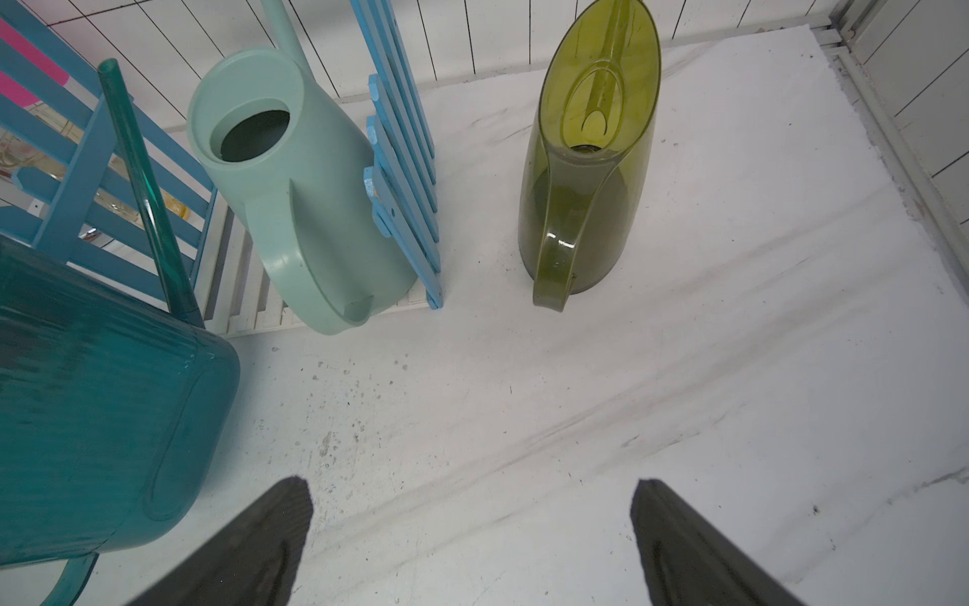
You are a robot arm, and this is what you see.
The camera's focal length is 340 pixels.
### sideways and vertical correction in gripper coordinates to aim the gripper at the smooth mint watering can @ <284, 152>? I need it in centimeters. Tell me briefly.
Go 11.4 centimetres to the left and 7.2 centimetres up.

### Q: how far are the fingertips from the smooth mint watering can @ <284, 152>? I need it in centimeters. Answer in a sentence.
Measured at the fingertips, my distance to the smooth mint watering can @ <284, 152> is 20.4 centimetres.

